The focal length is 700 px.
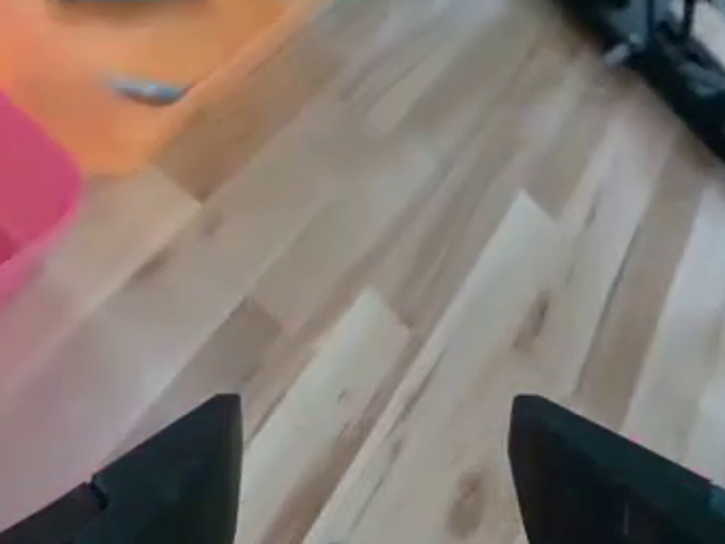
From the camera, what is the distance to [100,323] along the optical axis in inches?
11.25

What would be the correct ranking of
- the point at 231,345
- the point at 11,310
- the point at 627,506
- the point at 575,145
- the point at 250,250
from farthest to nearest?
the point at 575,145
the point at 250,250
the point at 231,345
the point at 11,310
the point at 627,506

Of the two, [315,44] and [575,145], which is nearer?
[315,44]

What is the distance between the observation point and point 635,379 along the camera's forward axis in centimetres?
43.7

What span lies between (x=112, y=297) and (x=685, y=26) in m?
0.50

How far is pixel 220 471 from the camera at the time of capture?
3.33 inches

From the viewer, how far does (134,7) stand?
0.35 m

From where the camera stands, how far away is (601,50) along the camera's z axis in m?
0.56

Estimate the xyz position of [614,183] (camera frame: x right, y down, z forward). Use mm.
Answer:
(176, -61, 504)

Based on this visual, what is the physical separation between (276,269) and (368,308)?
53mm

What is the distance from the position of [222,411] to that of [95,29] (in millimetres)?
297

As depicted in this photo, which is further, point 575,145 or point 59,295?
point 575,145

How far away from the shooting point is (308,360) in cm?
32.9

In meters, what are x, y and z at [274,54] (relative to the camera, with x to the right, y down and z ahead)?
(-0.050, -0.120, 0.390)

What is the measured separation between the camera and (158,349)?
0.29 meters

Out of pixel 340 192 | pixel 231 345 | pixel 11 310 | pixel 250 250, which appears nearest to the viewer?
pixel 11 310

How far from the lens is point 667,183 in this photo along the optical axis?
53.8 cm

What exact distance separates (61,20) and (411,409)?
253mm

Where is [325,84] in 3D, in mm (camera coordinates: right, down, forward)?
(-22, -106, 402)

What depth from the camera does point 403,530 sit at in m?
0.32

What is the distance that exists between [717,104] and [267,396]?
0.45 metres

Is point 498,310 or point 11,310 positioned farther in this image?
point 498,310

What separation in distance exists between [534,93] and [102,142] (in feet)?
1.02
